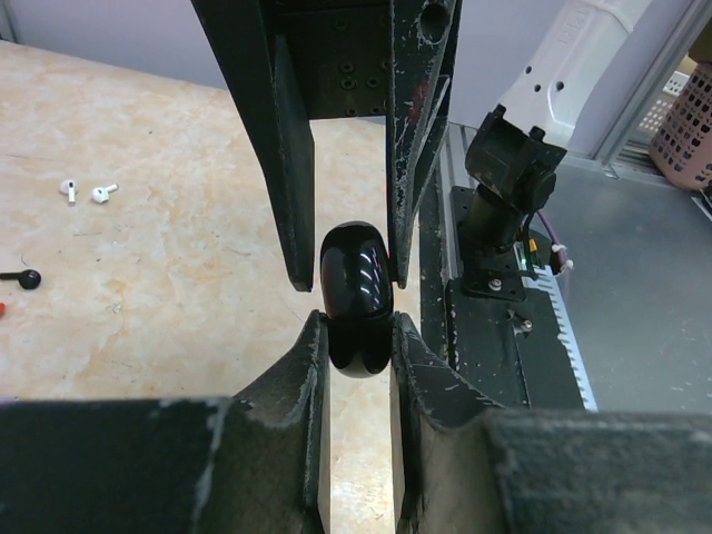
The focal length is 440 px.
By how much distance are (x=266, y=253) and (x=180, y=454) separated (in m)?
0.418

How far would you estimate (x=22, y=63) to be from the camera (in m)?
0.620

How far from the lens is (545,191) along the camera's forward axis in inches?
16.90

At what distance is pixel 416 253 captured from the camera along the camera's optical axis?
494 mm

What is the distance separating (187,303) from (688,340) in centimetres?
51.9

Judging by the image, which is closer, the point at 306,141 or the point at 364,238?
the point at 364,238

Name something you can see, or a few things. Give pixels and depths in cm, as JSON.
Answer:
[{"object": "glossy black rounded case", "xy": [356, 300], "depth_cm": 12.3}, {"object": "black earbud", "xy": [22, 278], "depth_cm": 35.6}]

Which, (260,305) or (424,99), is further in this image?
(260,305)

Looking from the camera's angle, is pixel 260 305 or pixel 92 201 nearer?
pixel 260 305

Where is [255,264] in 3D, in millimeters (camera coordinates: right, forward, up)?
(-105, 430, 3)

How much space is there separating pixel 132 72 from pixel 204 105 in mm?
139

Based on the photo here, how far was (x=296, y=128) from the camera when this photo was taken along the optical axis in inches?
5.73

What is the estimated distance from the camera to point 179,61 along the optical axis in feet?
2.355

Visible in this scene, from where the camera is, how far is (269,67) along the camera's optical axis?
0.406 feet

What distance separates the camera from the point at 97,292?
0.370m

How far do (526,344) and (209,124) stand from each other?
496 millimetres

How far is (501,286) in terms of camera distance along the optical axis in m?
0.463

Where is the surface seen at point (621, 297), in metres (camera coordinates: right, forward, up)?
(0.301, 0.500, -0.035)
